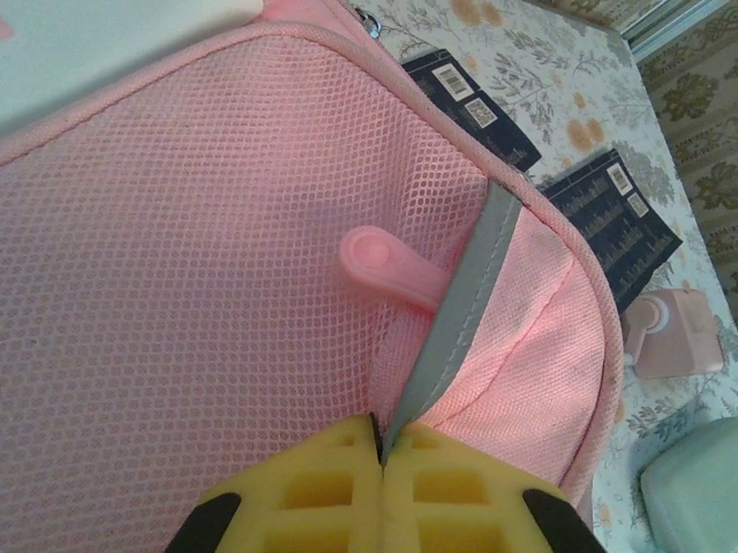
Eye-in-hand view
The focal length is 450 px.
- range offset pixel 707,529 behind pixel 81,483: 24 cm
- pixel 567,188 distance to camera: 43 cm
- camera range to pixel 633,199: 49 cm
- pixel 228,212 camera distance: 14 cm
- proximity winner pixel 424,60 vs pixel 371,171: pixel 371,171
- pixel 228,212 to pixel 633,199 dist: 48 cm
